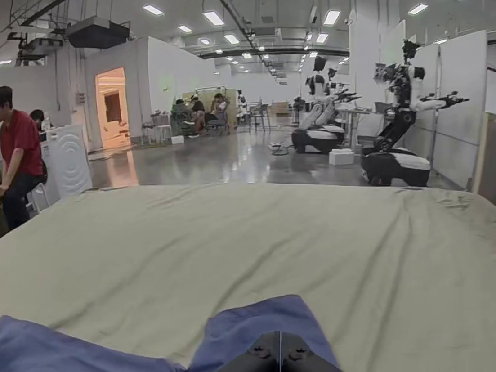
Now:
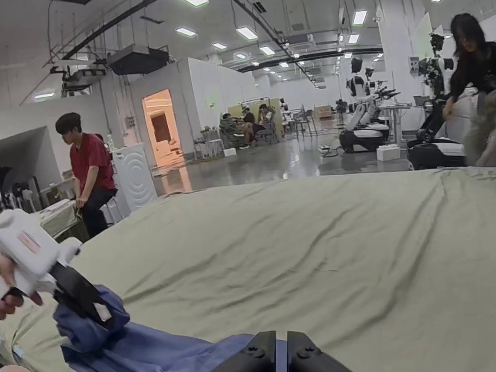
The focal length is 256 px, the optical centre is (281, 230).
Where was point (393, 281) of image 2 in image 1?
out of view
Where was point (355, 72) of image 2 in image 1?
[317, 70]
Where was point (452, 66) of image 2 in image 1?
[422, 76]
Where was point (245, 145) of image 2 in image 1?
[195, 133]
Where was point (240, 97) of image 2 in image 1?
[197, 84]
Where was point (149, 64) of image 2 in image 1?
[108, 39]
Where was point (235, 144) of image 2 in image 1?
[184, 131]
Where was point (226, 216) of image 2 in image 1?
[129, 234]
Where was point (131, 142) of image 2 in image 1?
[77, 120]
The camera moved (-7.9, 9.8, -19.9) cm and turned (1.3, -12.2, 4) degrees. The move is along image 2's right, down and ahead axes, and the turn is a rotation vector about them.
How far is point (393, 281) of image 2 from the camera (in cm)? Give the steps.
In image 1: out of view, so can't triangulate
Depth ≈ 43.1 cm
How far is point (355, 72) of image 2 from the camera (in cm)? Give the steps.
In image 1: (317, 70)
Lens distortion: too large to triangulate
Depth ≈ 353.0 cm
